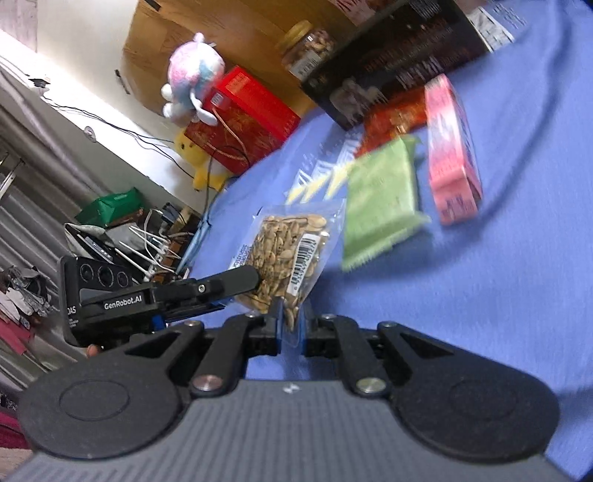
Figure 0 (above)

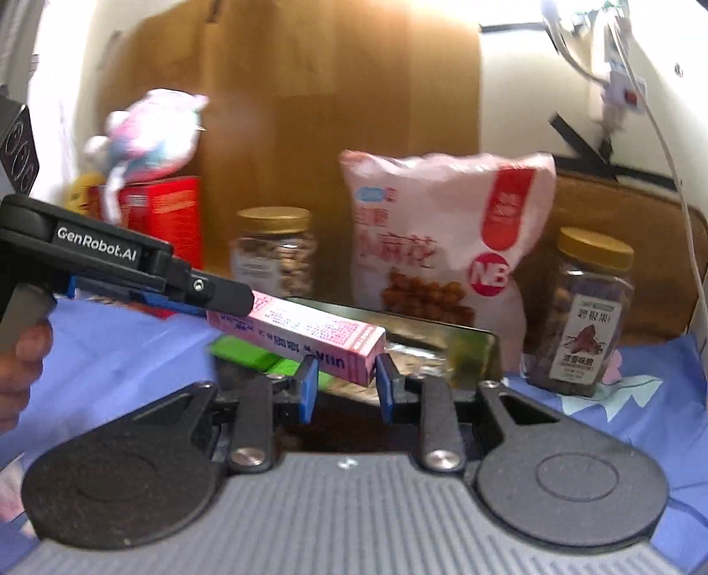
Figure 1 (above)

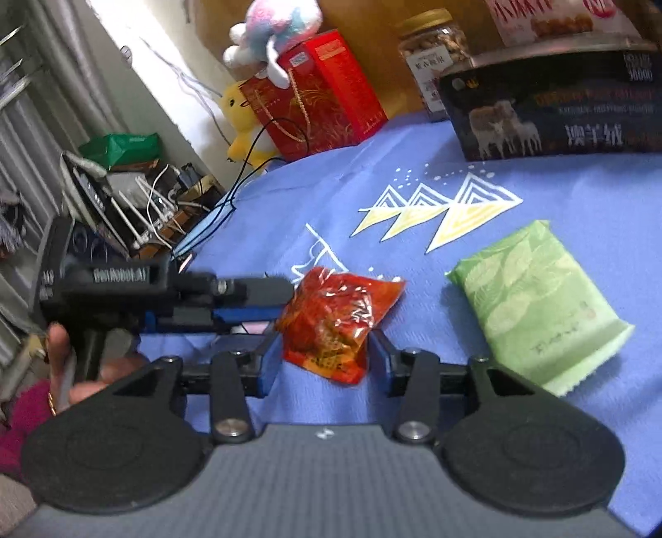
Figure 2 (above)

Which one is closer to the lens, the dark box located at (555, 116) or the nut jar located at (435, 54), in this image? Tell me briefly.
the dark box
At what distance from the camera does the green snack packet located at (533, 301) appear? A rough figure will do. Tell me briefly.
4 in, roughly.
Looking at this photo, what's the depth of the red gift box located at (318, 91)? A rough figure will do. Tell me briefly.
The camera is 17 in from the red gift box located at (318, 91).
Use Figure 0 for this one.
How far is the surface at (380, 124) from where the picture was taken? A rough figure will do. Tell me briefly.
That's 9 in.
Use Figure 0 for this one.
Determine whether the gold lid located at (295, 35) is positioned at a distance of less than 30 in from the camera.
Yep.
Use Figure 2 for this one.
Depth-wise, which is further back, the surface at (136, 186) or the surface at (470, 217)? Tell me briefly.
The surface at (136, 186), it's more distant.
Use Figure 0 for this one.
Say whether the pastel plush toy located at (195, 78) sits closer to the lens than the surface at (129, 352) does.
Nope.
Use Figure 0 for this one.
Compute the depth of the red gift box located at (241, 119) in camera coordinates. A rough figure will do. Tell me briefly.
That's 20 in.
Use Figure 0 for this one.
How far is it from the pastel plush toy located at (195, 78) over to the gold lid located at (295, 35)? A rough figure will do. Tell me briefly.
Around 8 in, point to point.
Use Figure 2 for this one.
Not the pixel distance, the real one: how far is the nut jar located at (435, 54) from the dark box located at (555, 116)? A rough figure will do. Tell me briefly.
About 9 in, straight-line.
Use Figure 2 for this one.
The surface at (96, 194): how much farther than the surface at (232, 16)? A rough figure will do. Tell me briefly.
It's 8 in deeper.
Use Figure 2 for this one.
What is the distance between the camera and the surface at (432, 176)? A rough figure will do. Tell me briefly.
About 10 in from the camera.
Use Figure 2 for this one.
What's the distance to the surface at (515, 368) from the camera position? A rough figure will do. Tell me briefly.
It's about 4 in away.
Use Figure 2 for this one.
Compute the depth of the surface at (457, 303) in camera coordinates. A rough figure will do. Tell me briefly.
Maybe 6 in.
